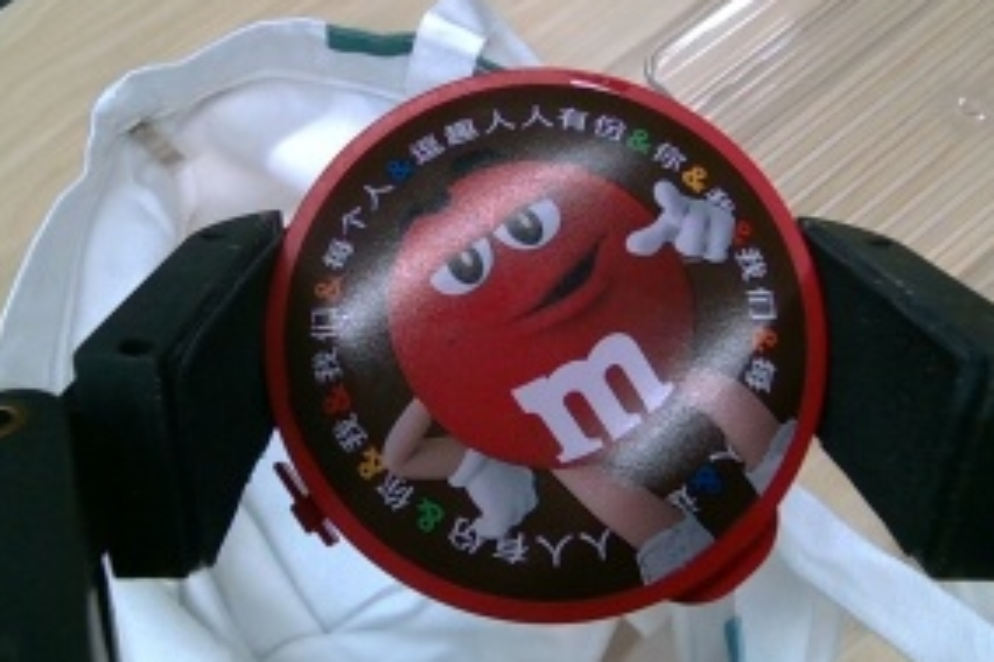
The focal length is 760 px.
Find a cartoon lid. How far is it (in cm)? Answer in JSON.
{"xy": [544, 359], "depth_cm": 7.9}
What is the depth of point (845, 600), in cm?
19.8
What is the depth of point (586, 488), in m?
0.077
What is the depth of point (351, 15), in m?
0.367
